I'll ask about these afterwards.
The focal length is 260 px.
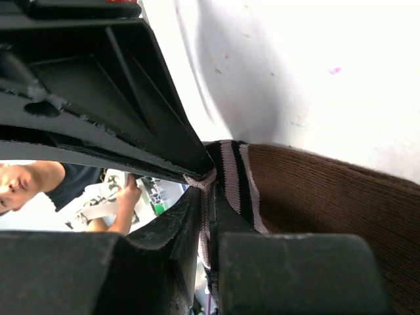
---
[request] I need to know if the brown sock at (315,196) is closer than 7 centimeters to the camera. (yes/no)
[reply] no
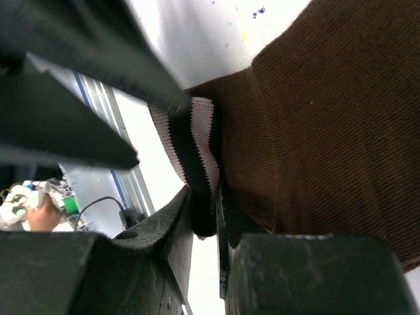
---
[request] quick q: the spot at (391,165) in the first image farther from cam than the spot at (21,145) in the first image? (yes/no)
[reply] no
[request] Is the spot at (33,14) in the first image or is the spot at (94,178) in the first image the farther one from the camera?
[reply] spot at (94,178) in the first image
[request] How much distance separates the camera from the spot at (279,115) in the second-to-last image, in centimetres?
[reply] 10.3
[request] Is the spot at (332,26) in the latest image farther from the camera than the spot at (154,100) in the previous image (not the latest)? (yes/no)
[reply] no
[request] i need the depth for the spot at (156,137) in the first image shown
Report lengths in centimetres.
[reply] 11.9
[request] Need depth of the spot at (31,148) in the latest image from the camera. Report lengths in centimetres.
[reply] 10.1
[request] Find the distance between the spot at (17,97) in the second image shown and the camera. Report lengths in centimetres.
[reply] 10.9
